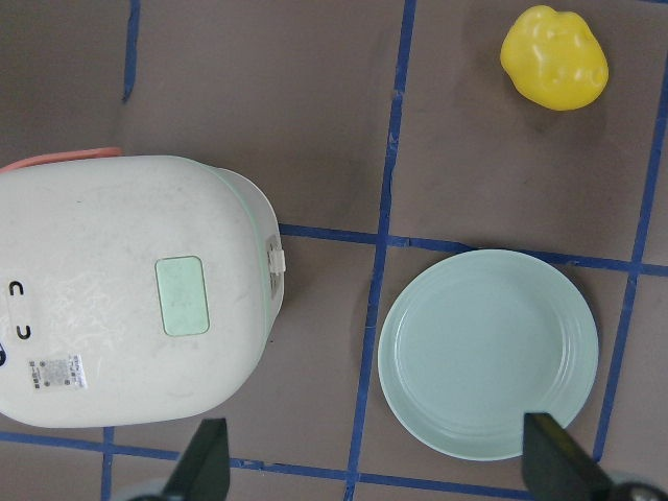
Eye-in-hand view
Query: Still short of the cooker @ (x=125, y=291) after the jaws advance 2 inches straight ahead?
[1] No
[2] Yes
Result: [2] Yes
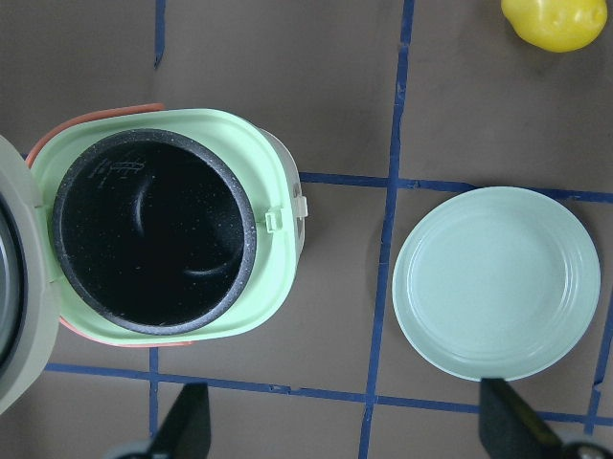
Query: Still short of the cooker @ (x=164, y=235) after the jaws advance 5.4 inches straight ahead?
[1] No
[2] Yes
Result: [2] Yes
